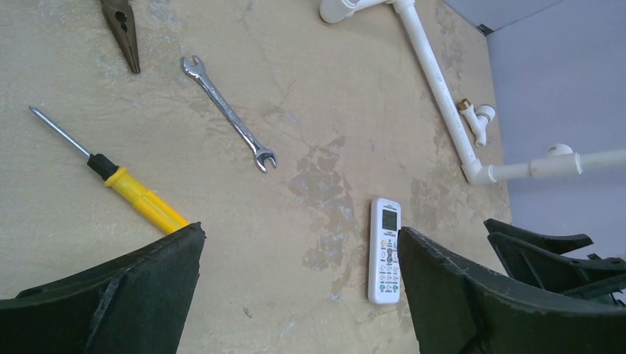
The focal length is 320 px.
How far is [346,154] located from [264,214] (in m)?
0.15

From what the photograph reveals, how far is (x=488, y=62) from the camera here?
31.11 inches

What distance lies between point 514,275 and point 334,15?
1.273 feet

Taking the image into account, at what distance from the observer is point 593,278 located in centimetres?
31.8

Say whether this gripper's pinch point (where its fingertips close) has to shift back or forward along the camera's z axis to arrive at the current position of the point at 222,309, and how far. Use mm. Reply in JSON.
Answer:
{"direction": "forward", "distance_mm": 135}

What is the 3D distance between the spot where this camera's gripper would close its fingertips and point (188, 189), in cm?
17.2

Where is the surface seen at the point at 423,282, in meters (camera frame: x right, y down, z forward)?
(0.038, 0.037, 0.114)

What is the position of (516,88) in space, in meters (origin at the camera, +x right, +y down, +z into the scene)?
(0.501, -0.232, 0.794)

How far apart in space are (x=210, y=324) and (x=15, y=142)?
0.20 metres

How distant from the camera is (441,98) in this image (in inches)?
22.22

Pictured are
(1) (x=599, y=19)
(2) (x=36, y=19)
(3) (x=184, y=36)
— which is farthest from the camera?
(1) (x=599, y=19)

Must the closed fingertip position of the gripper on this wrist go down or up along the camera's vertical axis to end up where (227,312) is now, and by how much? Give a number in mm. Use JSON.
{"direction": "down", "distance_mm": 96}

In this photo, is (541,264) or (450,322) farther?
(541,264)

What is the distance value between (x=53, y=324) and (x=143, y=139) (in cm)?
23.1

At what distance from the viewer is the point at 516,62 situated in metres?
0.80

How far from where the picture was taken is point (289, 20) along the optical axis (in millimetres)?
391

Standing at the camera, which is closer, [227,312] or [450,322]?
[450,322]

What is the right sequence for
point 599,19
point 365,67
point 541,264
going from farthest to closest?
point 599,19
point 365,67
point 541,264

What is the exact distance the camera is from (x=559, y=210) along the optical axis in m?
0.71

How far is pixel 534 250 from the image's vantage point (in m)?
0.35

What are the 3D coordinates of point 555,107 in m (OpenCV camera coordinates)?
(0.552, -0.168, 0.729)

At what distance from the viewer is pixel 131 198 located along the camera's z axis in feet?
0.79

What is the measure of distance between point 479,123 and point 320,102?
409mm

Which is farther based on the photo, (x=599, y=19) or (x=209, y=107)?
(x=599, y=19)

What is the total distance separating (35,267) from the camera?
0.21 m

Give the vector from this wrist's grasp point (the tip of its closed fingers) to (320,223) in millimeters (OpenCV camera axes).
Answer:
(11, 27, 222)

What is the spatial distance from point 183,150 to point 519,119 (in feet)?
2.65
